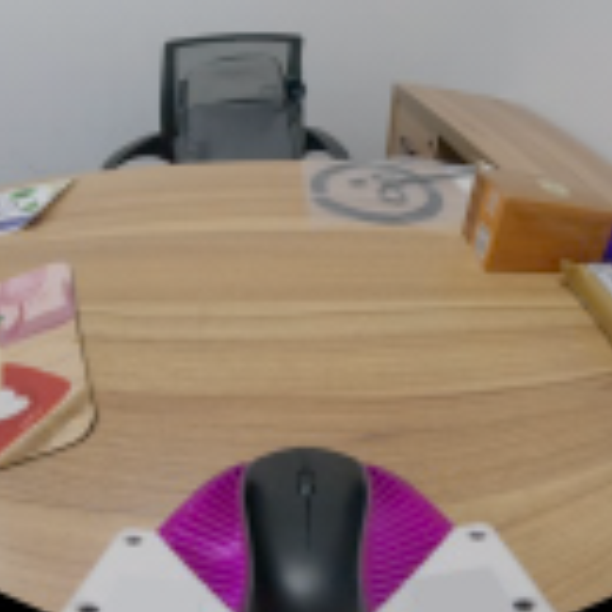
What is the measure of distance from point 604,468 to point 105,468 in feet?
1.01

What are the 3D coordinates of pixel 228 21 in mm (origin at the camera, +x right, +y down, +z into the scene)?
(-296, -1077, 1261)

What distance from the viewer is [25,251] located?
360mm

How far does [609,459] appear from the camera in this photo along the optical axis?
20.5 centimetres

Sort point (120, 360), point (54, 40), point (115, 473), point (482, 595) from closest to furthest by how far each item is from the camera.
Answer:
point (482, 595) → point (115, 473) → point (120, 360) → point (54, 40)

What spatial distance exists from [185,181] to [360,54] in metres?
1.27

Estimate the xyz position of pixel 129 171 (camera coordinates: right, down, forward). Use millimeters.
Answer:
(-244, -186, 511)

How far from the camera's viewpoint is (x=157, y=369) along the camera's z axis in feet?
0.84

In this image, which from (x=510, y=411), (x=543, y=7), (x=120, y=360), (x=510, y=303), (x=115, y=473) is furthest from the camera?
(x=543, y=7)

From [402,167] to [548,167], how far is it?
347 mm

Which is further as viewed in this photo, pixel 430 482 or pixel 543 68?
pixel 543 68

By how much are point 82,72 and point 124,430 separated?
170.2 centimetres

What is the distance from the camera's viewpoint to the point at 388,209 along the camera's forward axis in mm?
437

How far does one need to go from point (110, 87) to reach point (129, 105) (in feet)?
0.41

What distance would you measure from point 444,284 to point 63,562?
1.122ft

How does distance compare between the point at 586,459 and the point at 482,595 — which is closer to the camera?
the point at 482,595

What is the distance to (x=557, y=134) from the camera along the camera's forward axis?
35.58 inches

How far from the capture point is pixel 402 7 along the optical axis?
124.4 cm

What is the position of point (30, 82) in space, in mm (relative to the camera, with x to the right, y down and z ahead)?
(-1194, -974, 1267)

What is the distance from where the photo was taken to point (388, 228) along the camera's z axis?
0.40 m

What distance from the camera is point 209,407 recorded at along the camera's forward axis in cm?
23.6

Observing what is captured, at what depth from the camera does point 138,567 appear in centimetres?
8.0

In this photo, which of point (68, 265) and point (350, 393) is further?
point (68, 265)
